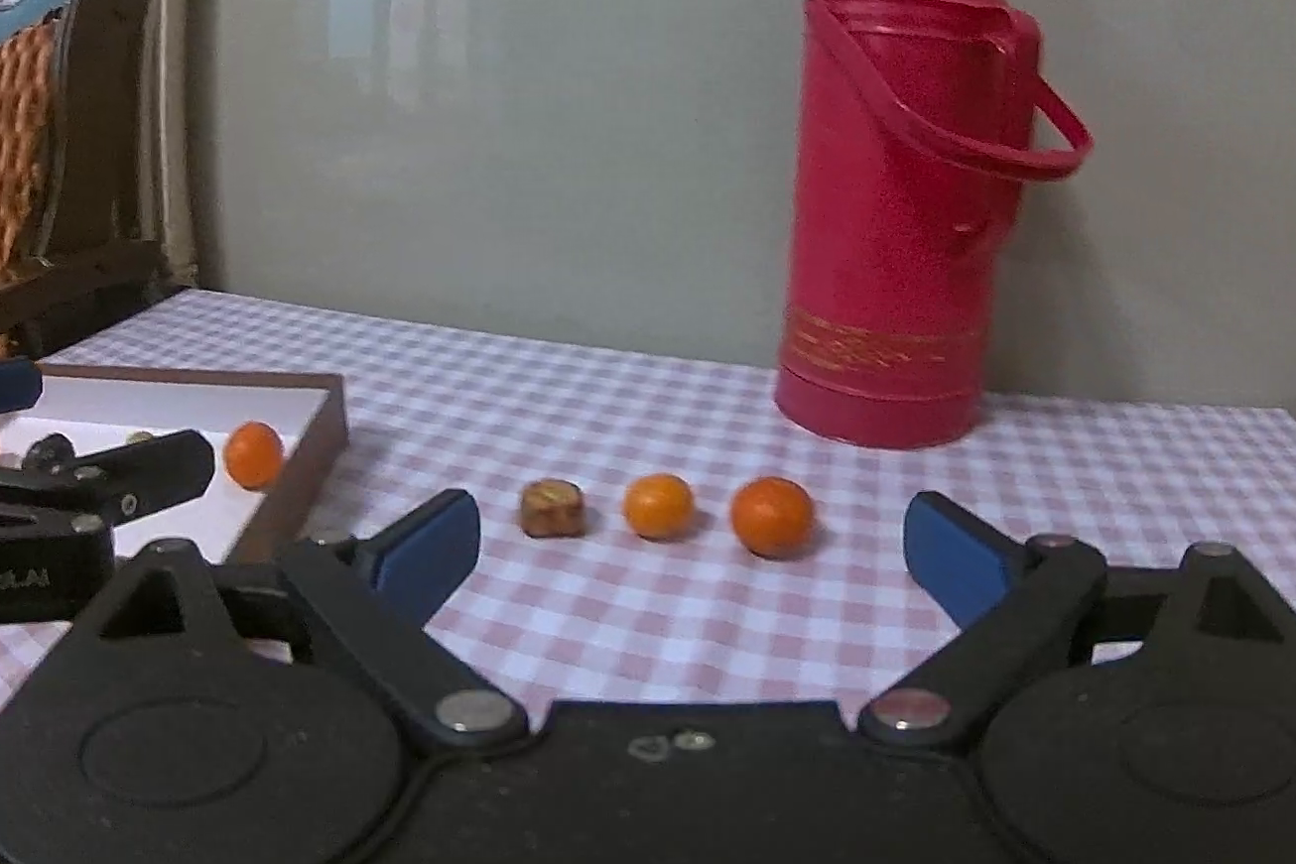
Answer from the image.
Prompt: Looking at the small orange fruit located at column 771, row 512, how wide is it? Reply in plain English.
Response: That'd be about 4.1 cm.

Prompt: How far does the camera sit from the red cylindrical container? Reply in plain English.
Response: Approximately 40.6 cm.

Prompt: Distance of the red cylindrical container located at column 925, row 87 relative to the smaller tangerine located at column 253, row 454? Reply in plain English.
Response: Roughly 44.1 cm.

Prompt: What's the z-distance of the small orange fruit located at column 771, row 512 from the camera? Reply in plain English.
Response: I'd say 34.3 cm.

